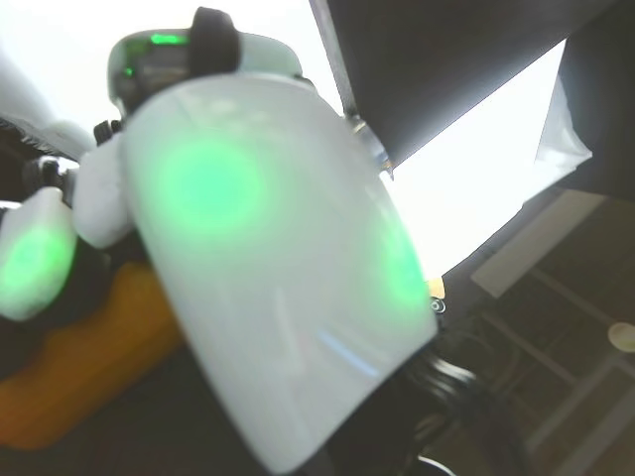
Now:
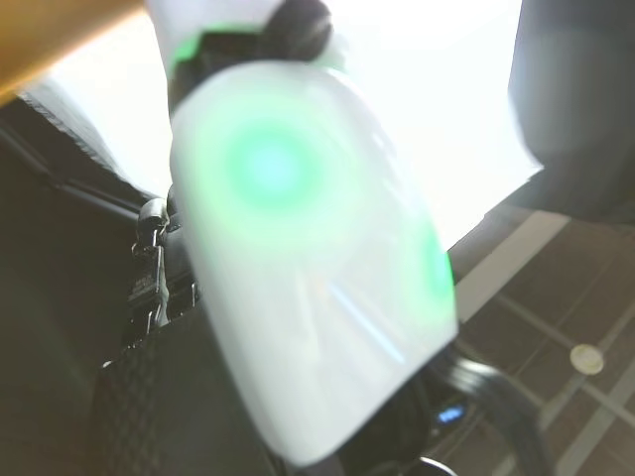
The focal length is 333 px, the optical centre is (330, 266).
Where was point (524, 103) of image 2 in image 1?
[574, 87]
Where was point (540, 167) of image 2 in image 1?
[587, 154]
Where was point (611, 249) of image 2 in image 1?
out of view
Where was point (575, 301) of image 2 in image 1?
[617, 277]
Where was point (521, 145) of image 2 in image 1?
[567, 132]
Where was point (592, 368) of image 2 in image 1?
[630, 346]
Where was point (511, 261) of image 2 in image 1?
[547, 234]
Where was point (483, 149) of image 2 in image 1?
[524, 141]
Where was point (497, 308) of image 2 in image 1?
[530, 284]
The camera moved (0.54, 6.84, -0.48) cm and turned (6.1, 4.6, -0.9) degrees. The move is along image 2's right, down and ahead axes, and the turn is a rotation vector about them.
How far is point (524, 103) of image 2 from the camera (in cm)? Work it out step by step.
Same point in image 1: (574, 87)
Lens distortion: too large to triangulate
Estimated depth ≈ 57.3 cm
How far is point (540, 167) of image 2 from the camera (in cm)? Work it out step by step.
Same point in image 1: (587, 154)
Lens distortion: too large to triangulate
Estimated depth ≈ 68.0 cm
